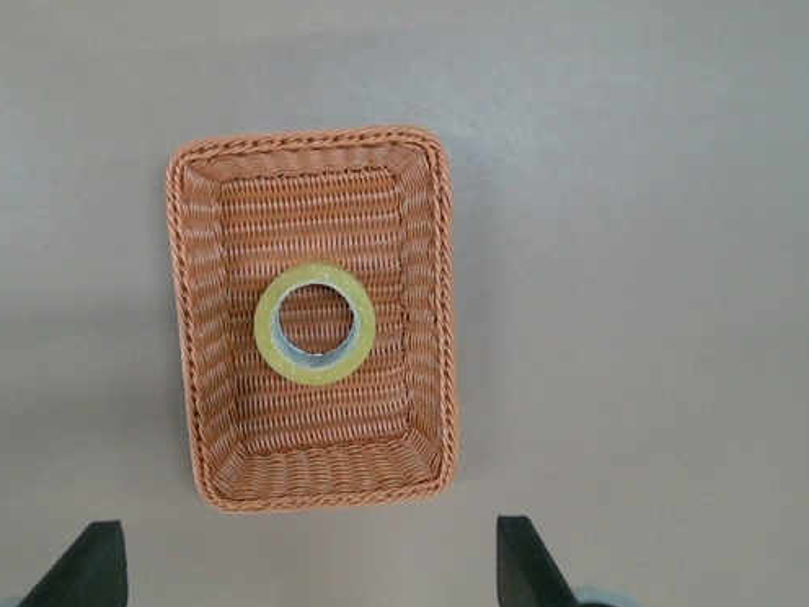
the tape forward separation from the jaw tips along the tool axis: 42.9 centimeters
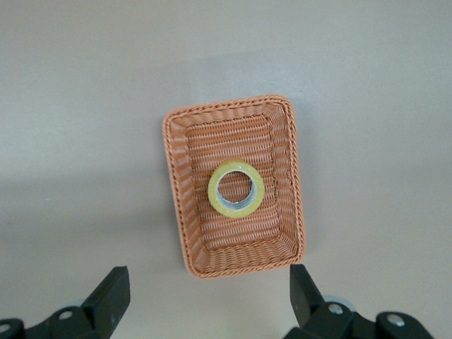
the tape forward separation from the jaw tips along the tool axis: 38.6 centimeters
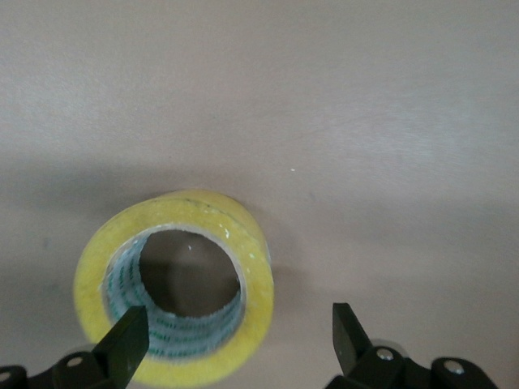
the tape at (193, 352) forward separation from the jaw tips along the tool axis: 0.7 centimeters
